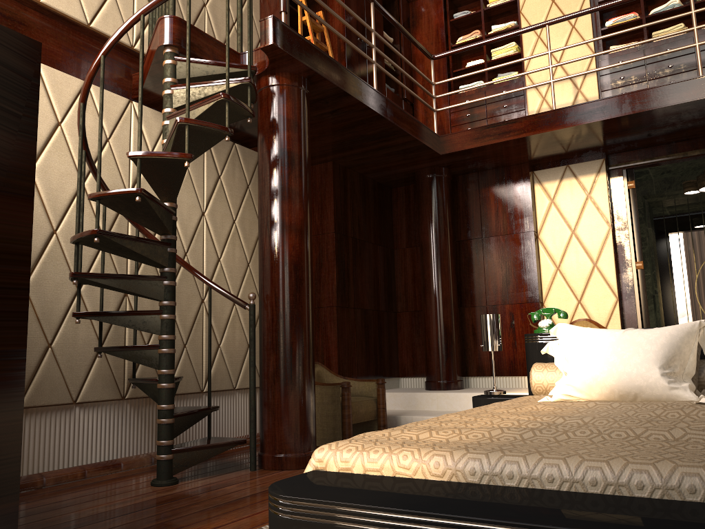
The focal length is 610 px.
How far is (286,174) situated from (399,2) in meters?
3.55

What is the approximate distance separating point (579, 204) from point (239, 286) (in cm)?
290

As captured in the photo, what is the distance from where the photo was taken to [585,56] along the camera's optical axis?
455cm

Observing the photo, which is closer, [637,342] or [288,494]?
[288,494]

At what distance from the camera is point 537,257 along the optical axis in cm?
522

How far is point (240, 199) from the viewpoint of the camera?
443cm

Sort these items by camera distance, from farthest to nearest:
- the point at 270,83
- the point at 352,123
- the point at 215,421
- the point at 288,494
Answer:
the point at 352,123 → the point at 215,421 → the point at 270,83 → the point at 288,494

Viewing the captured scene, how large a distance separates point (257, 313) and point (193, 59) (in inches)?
74.8

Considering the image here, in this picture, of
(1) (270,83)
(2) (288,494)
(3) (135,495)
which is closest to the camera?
(2) (288,494)

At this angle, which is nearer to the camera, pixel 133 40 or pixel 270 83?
pixel 270 83

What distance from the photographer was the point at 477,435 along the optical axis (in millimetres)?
1395

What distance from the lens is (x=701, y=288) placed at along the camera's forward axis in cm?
627

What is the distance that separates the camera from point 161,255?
3.01 meters

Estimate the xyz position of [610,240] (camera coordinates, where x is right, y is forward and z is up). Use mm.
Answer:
(2102, 4977, 194)

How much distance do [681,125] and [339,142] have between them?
255 cm

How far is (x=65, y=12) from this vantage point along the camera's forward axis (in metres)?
3.35

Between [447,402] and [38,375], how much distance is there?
2937 mm

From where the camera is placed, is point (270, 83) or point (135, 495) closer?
point (135, 495)

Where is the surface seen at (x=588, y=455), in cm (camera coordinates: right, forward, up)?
(43, 111, -35)

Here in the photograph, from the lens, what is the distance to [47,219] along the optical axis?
10.3ft

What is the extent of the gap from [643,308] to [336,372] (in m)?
2.54

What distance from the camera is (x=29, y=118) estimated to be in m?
1.81

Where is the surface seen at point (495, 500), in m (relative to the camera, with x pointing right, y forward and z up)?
(0.24, 1.01, -0.39)
